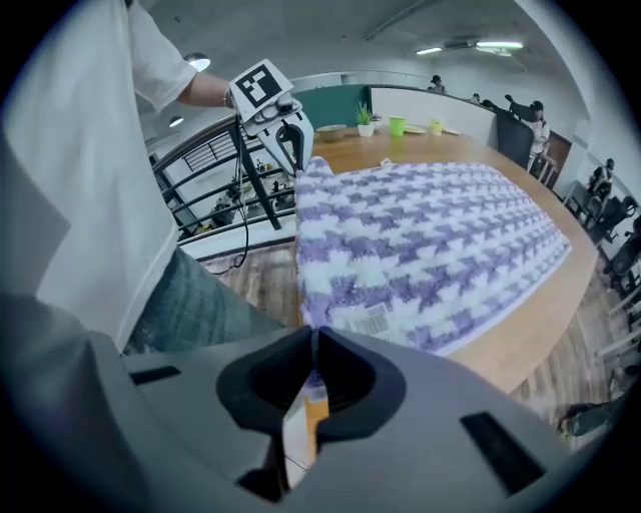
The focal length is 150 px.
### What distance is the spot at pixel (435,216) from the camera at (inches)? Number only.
8

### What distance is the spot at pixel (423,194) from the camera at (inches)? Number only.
9

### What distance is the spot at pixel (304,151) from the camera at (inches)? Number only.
9

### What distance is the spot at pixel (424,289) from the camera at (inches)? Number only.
6

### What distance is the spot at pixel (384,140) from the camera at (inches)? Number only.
18

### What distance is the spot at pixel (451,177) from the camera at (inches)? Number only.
10

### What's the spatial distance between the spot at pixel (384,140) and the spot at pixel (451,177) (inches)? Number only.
13

